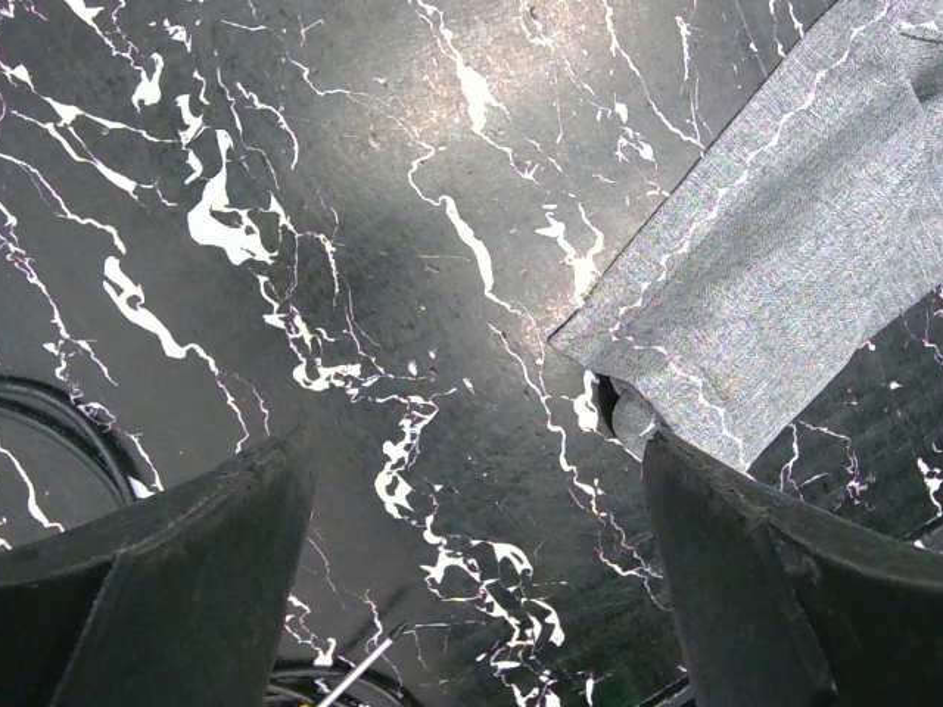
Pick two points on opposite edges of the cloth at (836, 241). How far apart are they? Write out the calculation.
True size ≈ 12.9 cm
Edge pixels: (732, 123), (900, 313)
Apparent size = √((900 - 732)² + (313 - 123)²) = 254 px
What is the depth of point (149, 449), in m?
0.30
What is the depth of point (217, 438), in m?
0.30
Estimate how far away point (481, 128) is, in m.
0.29
